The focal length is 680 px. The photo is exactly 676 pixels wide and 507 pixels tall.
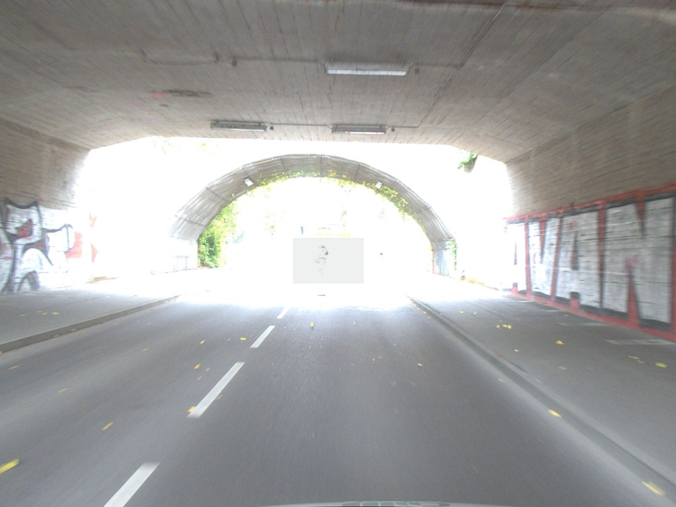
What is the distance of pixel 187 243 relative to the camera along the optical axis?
37.5 meters

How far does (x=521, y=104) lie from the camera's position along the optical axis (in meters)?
15.7

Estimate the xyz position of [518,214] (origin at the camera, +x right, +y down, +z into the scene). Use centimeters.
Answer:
(580, -119, 2175)

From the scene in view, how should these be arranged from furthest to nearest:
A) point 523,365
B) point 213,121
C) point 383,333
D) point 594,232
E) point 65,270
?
1. point 65,270
2. point 213,121
3. point 594,232
4. point 383,333
5. point 523,365

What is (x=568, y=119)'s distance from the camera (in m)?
15.7

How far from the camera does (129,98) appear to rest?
1662cm

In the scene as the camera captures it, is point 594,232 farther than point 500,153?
No

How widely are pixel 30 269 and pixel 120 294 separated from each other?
255 centimetres

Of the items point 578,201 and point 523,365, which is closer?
point 523,365

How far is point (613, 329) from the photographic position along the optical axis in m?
12.8

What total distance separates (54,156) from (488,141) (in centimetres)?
1285

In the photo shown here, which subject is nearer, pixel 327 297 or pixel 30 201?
pixel 30 201

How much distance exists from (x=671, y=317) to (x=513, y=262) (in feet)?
35.1

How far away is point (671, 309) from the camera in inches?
452

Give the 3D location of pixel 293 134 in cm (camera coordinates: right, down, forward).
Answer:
(-139, -359, 2162)

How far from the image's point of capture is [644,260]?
1257cm

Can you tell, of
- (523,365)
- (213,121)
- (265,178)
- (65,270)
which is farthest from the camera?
(265,178)

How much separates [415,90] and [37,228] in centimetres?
1107

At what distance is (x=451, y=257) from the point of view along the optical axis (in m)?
32.3

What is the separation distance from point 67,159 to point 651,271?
16.6 meters

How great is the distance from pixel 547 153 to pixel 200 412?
48.7ft

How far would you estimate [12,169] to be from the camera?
17.5 m

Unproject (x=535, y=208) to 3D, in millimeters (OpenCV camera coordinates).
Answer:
(5812, -1243, 19846)
